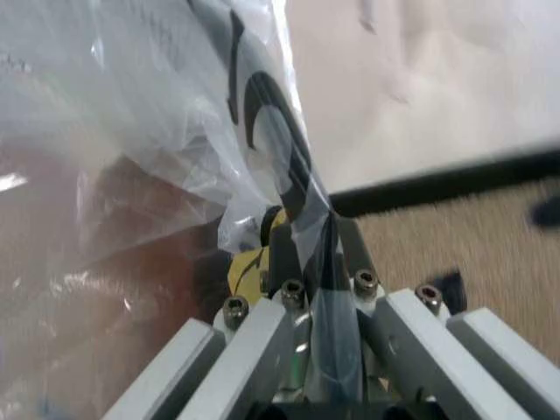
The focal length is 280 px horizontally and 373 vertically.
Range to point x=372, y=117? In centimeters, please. roughly 42 cm
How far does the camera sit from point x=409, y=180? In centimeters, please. roughly 45 cm
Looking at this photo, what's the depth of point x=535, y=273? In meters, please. roughly 0.34 m
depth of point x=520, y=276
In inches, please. roughly 14 in
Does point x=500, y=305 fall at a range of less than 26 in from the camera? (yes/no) yes
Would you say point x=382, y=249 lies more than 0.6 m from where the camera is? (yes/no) no
